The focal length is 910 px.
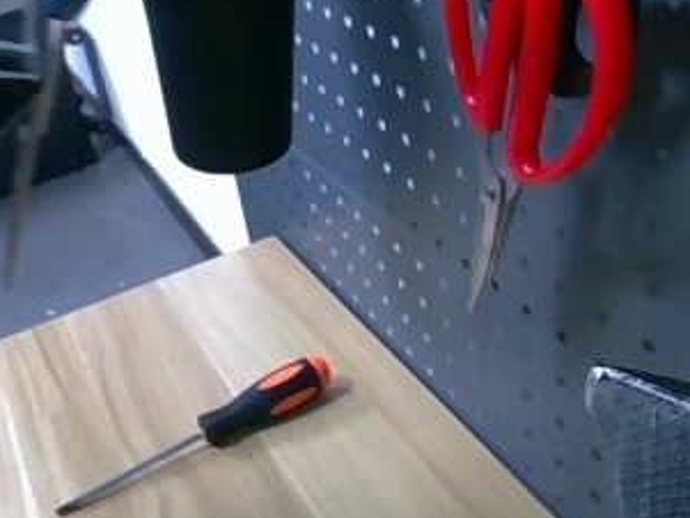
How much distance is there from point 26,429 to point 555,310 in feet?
1.141

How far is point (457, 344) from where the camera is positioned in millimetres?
489

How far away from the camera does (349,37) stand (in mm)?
470

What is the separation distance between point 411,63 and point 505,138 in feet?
0.350

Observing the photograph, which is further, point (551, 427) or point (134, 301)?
point (134, 301)

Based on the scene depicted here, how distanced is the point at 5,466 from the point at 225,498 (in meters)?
0.154

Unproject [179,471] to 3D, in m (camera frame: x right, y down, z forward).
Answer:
(-0.094, 0.121, 0.501)

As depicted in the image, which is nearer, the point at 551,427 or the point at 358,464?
the point at 551,427

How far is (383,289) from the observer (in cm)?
56.5

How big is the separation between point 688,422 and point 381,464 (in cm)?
40.7

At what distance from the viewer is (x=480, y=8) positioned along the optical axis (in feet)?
1.069

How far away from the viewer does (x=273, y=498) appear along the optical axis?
47.3 cm

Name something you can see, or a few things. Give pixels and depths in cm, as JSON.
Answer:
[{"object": "screwdriver", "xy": [209, 432], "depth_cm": 51.0}]

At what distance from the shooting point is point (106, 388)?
22.92 inches

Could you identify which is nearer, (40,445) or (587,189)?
(587,189)

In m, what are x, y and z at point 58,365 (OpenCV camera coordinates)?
(-0.201, 0.074, 0.612)

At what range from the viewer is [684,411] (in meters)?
0.090

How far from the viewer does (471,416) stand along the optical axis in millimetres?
495
